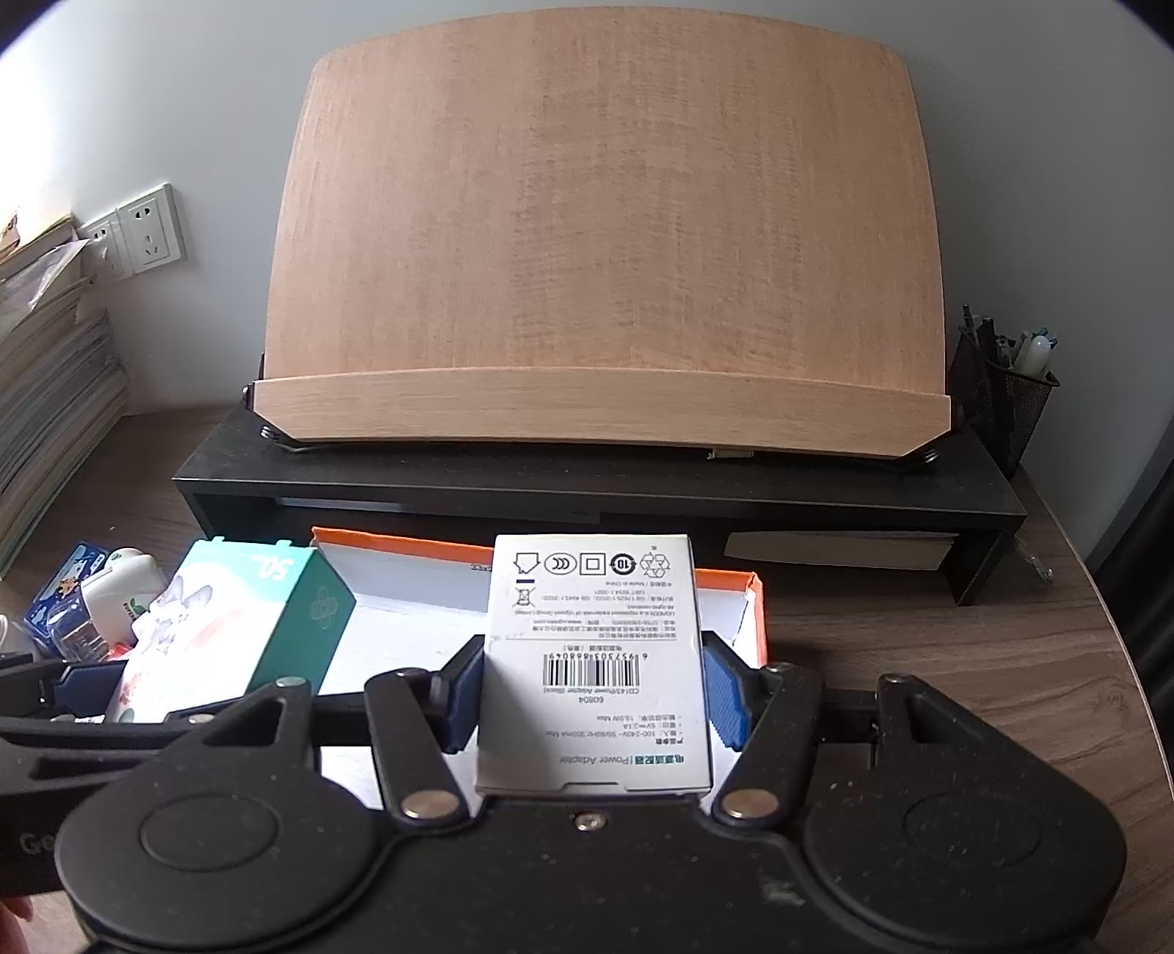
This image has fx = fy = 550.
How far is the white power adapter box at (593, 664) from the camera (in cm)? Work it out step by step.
Actual size ≈ 5.0 cm
Opposite edges: (485, 664), (701, 664)
Size in pixels = 701 - 485 = 216 px
Depth = focal length * actual size / size in pixels = 550 * 5.0 / 216 = 12.7 cm
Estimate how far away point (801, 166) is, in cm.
23.3
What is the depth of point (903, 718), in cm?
7.1
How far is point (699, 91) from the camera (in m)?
0.229
